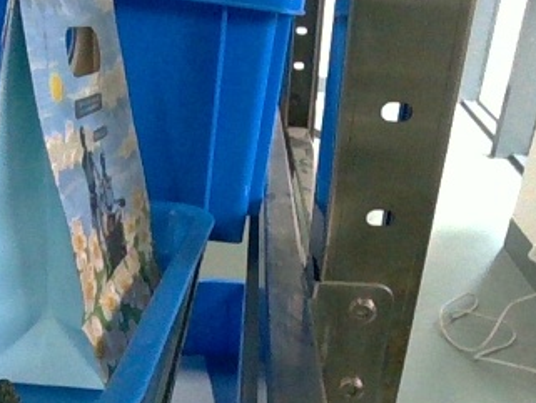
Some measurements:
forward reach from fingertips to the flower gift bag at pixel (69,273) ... 145 millimetres
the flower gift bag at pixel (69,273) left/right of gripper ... left
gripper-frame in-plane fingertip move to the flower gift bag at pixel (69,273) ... left by 80 millimetres, down by 69 millimetres
